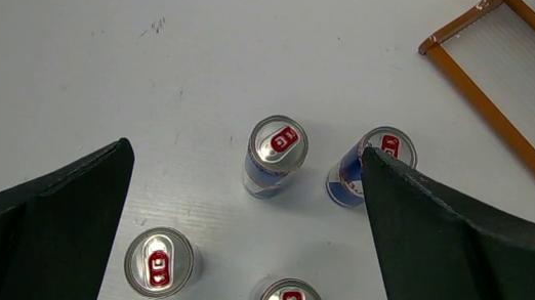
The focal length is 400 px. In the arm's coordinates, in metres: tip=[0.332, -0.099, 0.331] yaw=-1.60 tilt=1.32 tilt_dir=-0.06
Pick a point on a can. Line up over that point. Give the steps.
Can: pixel (278, 143)
Where the gripper would land: (221, 244)
Gap right in the picture ~ 0.041 m
Gap up in the picture ~ 0.070 m
Picture right, in the arm's axes = (cos(yaw), sin(yaw)) = (cos(-1.60), sin(-1.60)) = (-0.029, -1.000)
Picture up, in the arm's axes = (-sin(yaw), cos(yaw)) = (1.000, -0.029)
Move = gap right * picture right + gap up * picture up = 0.041 * (-0.029, -1.000) + 0.070 * (1.000, -0.029) = (0.069, -0.043) m
Target = tip + move = (0.332, -0.099) + (0.069, -0.043) = (0.401, -0.142) m
Length of the move = sqrt(0.069**2 + (-0.043)**2) = 0.081 m
Already lined up (within 0.02 m)? 0.081 >= 0.02, so no
